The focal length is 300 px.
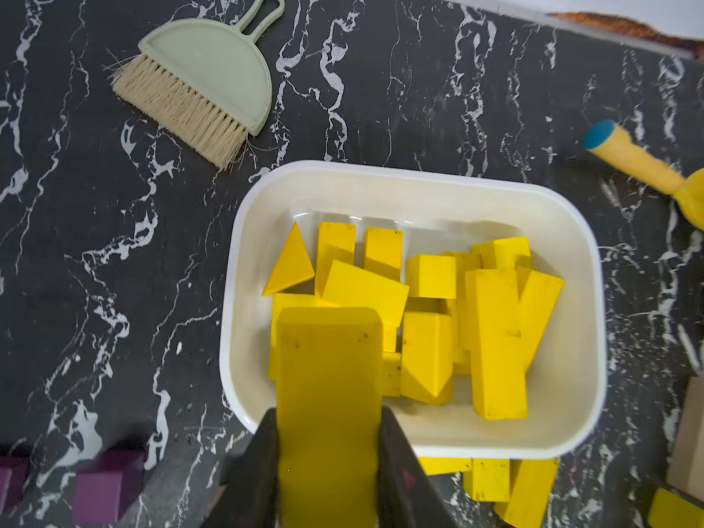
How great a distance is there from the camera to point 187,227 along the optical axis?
9.14 inches

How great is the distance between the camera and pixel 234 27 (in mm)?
249

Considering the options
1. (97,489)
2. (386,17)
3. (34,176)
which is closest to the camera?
(97,489)

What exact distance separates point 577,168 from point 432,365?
231mm

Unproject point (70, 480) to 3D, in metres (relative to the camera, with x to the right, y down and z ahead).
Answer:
(-0.204, 0.147, 0.201)

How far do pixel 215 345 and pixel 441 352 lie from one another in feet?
0.561

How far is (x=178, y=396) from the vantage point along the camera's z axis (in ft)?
0.716

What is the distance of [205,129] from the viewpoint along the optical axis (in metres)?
0.234

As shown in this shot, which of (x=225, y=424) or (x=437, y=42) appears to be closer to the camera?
(x=225, y=424)

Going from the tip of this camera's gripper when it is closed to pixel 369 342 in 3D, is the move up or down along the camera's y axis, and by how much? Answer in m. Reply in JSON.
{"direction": "up", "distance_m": 0.029}

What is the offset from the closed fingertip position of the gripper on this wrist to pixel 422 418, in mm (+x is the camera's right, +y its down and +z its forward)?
(56, 53, 120)

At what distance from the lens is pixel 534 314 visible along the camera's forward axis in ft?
0.735

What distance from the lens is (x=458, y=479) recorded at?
247 mm

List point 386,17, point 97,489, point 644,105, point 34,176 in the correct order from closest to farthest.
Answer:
1. point 97,489
2. point 34,176
3. point 386,17
4. point 644,105

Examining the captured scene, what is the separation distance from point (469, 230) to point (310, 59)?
7.96 inches

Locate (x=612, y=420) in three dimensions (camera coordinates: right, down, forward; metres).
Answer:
(0.221, 0.125, 0.273)

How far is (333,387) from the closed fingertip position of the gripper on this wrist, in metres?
0.024

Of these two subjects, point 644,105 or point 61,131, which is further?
point 644,105

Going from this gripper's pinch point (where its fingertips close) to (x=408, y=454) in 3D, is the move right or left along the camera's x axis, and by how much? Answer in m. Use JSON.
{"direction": "right", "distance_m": 0.021}

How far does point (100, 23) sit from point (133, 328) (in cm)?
25.0

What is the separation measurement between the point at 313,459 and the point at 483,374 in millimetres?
157

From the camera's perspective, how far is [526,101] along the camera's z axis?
0.968ft

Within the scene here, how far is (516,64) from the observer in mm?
298

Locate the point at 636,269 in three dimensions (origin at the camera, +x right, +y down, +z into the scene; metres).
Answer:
(0.259, 0.004, 0.292)

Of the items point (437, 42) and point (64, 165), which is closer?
point (64, 165)

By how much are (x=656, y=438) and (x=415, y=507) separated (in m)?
0.339

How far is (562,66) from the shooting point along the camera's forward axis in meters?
0.306
